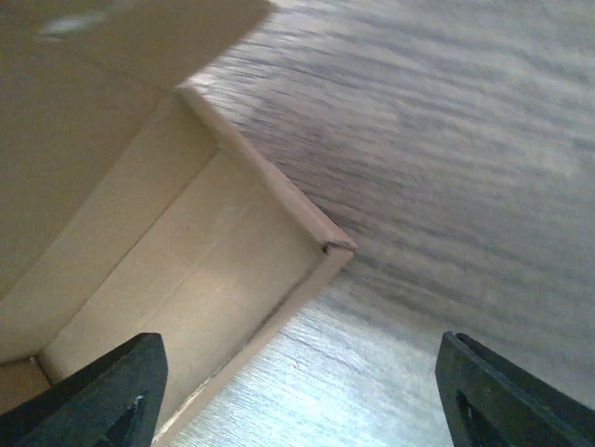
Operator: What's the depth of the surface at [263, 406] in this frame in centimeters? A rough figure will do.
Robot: around 17 cm
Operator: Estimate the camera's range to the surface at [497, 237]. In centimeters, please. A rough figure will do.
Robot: around 15 cm
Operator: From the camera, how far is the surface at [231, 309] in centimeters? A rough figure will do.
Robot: around 18 cm
